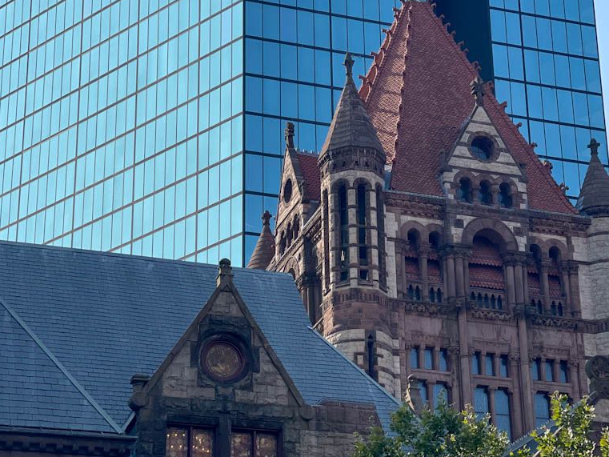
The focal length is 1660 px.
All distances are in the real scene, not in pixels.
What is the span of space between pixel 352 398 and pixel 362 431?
1.61m

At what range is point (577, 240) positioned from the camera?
232 feet

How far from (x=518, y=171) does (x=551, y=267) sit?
4501 millimetres

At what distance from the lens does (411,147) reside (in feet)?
231

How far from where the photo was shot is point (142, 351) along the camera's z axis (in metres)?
36.2

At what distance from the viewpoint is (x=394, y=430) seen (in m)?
33.3

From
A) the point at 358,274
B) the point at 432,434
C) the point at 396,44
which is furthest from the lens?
the point at 396,44

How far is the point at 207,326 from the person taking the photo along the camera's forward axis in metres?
34.0

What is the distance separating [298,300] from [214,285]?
78.9 inches

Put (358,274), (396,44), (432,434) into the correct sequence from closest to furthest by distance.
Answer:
(432,434), (358,274), (396,44)

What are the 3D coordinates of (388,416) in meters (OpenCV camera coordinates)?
(1.87, 4.19, 36.93)

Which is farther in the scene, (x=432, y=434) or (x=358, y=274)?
(x=358, y=274)

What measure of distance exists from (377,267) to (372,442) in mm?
32375

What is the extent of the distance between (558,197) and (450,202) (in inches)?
247

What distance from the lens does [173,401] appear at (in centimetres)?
3348

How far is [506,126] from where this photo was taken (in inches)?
2944

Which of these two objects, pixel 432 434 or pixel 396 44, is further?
pixel 396 44

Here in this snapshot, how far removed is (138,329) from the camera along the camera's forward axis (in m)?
37.0

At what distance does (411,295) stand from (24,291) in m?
31.1

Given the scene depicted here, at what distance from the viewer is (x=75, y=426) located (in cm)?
3225

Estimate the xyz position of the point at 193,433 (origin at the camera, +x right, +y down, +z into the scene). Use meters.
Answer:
(-2.25, 4.14, 33.62)

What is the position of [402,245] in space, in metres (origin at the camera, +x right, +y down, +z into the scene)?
(3.98, 0.68, 66.85)

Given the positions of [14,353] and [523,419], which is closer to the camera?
[14,353]
